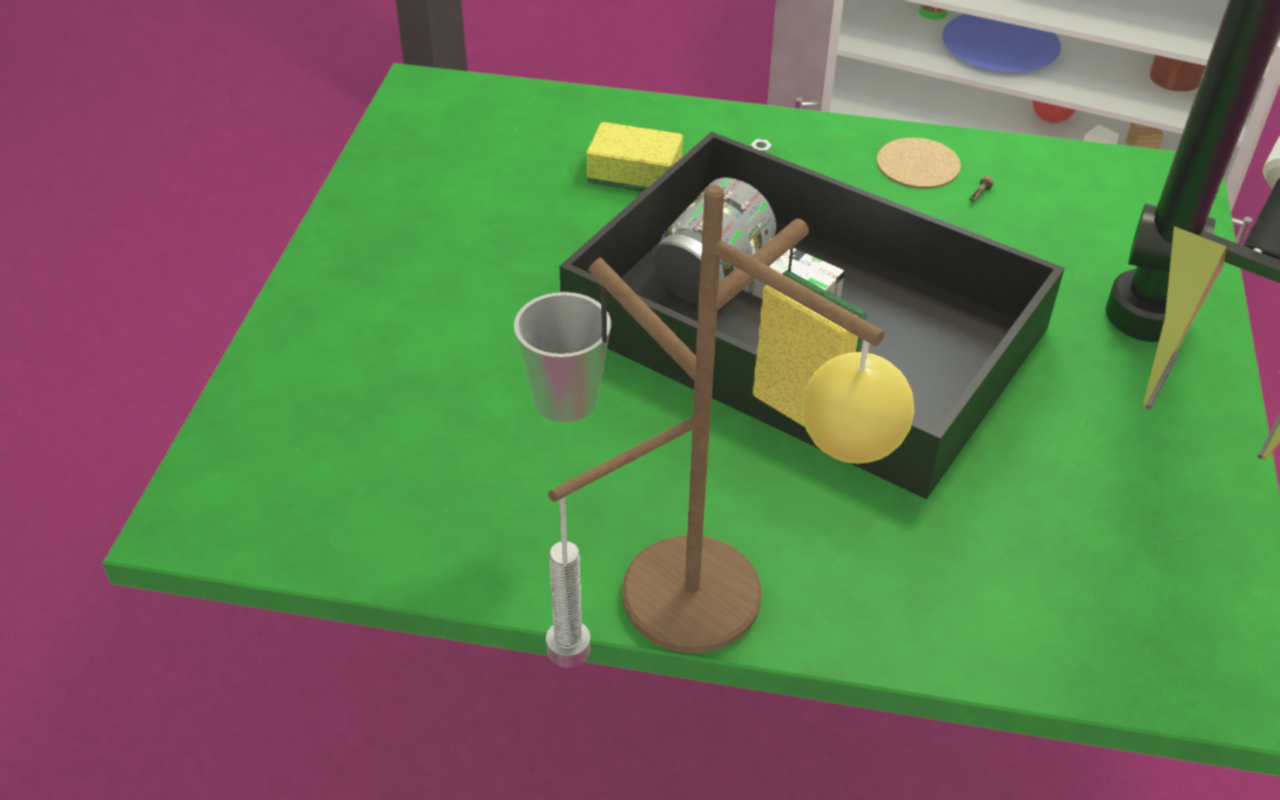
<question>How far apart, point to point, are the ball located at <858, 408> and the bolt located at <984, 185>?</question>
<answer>74 cm</answer>
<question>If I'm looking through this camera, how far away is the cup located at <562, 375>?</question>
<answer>101 cm</answer>
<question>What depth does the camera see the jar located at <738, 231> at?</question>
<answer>132 cm</answer>
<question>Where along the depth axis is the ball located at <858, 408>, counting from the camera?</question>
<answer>82 cm</answer>
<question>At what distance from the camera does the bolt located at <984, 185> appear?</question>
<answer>149 cm</answer>
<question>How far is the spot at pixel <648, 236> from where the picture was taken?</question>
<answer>140 cm</answer>
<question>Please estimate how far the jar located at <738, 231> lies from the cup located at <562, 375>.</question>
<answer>37 cm</answer>
